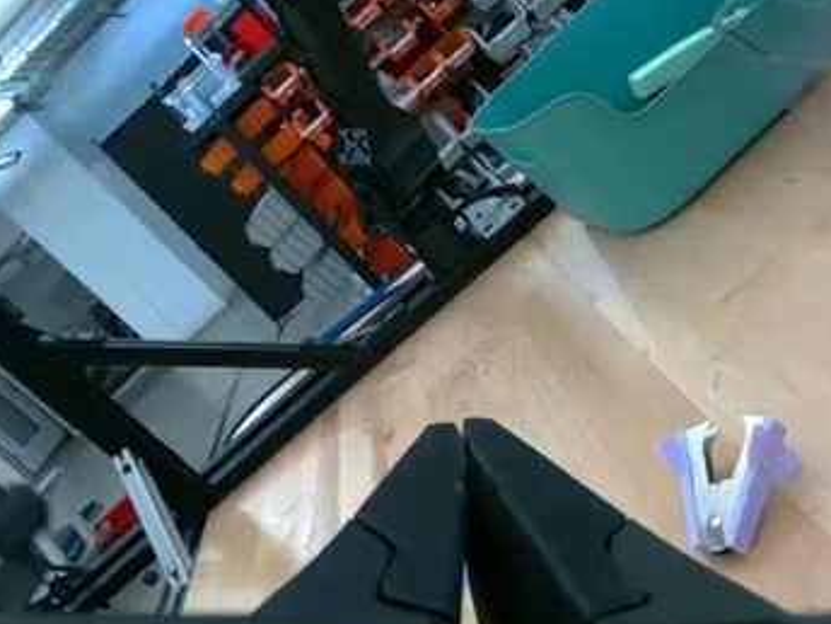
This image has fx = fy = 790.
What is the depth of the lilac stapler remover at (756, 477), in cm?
29.5
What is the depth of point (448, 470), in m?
0.087
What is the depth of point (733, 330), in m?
0.397
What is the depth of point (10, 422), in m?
4.817
